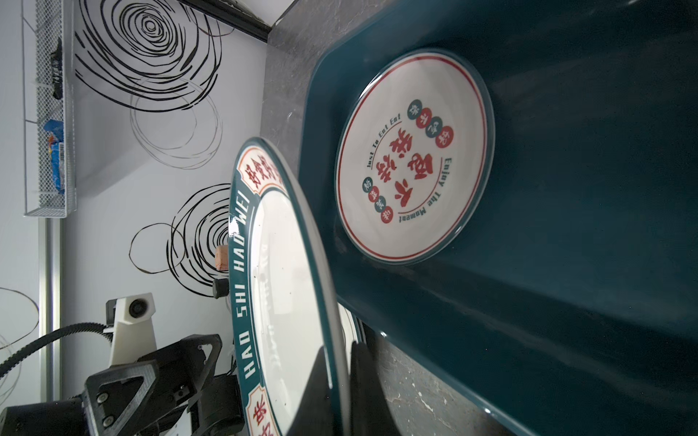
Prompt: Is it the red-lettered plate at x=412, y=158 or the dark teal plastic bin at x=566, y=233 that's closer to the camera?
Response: dark teal plastic bin

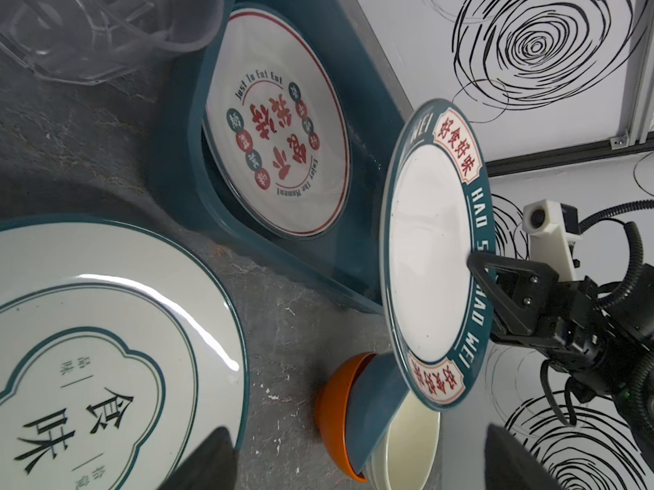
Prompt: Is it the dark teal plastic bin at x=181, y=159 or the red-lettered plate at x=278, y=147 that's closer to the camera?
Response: dark teal plastic bin

